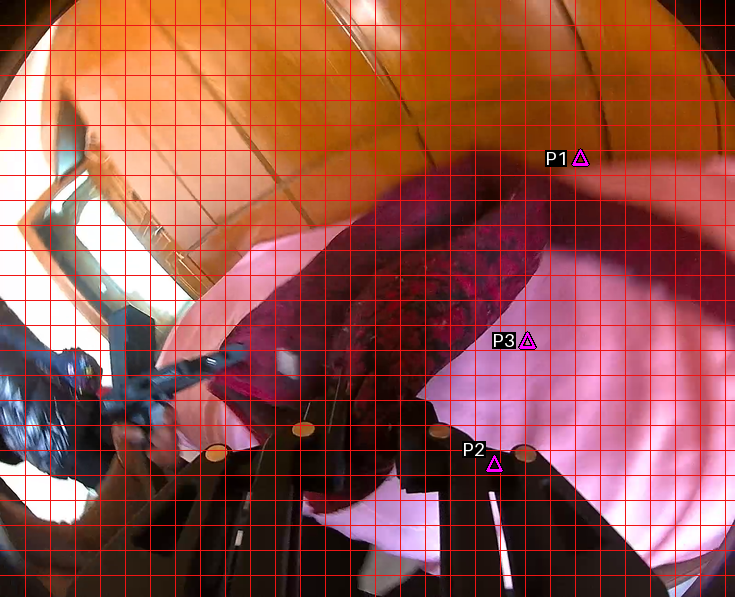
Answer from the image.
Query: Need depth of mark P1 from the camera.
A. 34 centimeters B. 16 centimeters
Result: A
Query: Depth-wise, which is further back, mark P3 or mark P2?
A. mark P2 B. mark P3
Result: B
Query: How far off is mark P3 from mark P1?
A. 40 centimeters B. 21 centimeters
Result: A
